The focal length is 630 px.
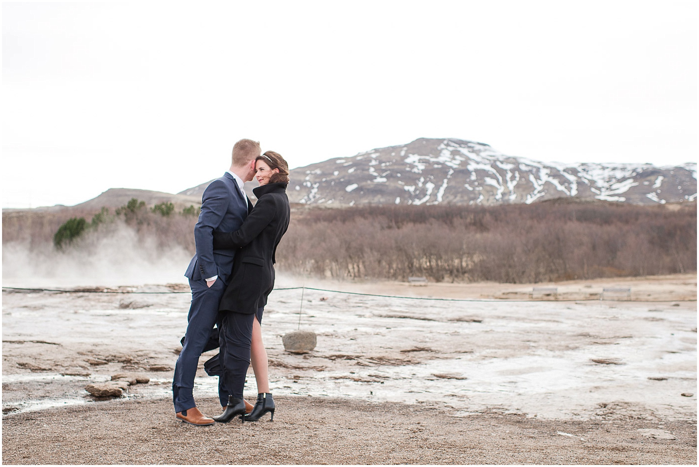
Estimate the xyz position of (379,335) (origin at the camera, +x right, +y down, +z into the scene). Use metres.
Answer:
(0.55, 1.91, 11.77)

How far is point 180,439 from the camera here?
4.24 m

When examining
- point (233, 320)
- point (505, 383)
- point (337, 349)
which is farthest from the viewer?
point (337, 349)

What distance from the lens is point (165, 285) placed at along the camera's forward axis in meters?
20.0

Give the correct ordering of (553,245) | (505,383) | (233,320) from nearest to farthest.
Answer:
(233,320) → (505,383) → (553,245)

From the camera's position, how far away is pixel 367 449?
14.1ft

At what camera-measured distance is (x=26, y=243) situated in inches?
1276

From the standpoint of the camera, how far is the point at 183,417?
4480mm

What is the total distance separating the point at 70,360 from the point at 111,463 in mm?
4967

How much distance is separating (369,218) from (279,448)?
136 ft

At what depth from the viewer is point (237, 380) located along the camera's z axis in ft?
14.7

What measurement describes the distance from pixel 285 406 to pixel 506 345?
20.4ft

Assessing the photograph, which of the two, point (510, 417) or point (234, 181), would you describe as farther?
point (510, 417)

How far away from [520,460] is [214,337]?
7.49 ft

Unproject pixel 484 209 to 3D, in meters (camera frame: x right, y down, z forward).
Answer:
(13.32, -2.33, 61.97)

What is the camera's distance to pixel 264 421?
16.0 feet

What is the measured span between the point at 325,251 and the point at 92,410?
1009 inches

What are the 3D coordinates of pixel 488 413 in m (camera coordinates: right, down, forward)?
(1.39, 1.80, 6.27)

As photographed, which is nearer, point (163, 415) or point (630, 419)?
point (163, 415)

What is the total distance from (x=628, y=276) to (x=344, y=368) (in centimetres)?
2716

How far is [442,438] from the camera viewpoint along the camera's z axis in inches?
189

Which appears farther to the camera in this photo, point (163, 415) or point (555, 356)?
point (555, 356)

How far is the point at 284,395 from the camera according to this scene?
21.8 ft
